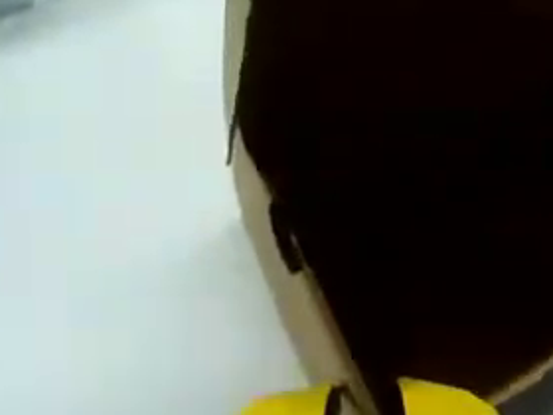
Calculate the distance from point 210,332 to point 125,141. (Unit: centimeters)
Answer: 15.7 cm
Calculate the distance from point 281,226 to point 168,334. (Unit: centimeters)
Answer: 10.8 cm
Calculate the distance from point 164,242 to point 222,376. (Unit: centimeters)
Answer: 8.6 cm
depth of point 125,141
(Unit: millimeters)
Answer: 290 mm
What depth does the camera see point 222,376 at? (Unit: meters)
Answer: 0.195 m
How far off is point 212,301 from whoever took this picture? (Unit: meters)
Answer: 0.219 m
